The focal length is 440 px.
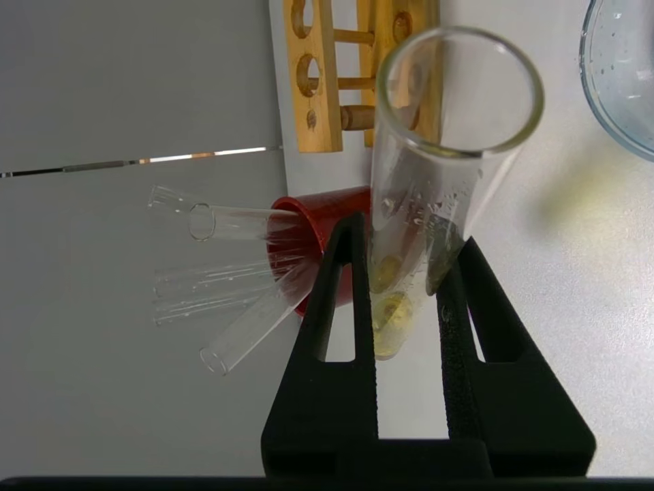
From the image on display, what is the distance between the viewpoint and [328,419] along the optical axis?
72 millimetres

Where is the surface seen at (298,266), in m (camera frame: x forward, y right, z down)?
(0.311, -0.019, 0.014)

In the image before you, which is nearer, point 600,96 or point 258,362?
point 600,96

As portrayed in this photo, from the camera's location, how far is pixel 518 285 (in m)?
0.257

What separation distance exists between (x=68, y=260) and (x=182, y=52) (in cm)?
20.3

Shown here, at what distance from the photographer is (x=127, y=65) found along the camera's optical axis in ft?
1.227

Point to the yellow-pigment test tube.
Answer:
(437, 183)

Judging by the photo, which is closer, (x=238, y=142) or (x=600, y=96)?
(x=600, y=96)

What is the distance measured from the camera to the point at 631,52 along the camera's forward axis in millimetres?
179

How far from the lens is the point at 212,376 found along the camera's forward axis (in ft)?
1.554

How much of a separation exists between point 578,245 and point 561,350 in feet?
0.212

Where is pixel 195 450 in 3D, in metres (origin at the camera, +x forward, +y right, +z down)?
(0.478, -0.139, 0.217)

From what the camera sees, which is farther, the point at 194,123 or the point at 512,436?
the point at 194,123

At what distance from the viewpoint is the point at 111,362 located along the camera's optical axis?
0.413 m

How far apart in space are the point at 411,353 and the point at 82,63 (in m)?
0.349

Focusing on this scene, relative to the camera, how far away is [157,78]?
389 millimetres

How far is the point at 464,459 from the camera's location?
0.060 metres

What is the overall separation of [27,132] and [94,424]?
257 mm
